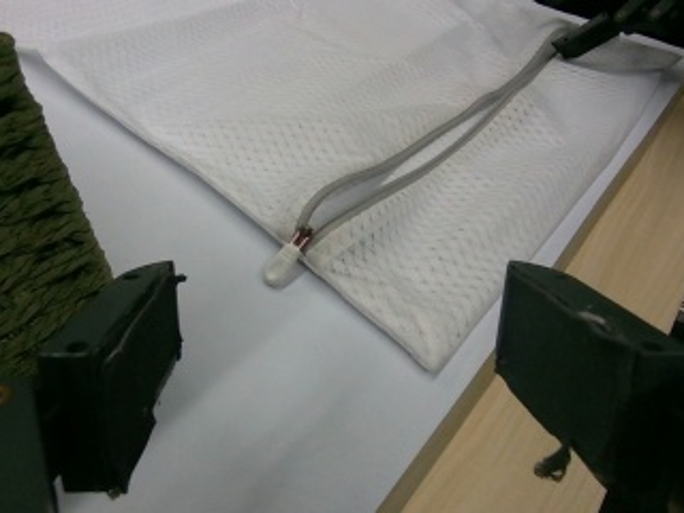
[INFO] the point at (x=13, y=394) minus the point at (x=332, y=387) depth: -11.7 cm.
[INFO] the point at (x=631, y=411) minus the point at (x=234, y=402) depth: -9.8 cm.
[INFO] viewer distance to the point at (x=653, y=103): 37.3 cm.
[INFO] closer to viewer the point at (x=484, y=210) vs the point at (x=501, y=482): The point at (x=501, y=482).
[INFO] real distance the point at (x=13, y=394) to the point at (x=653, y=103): 44.2 cm.
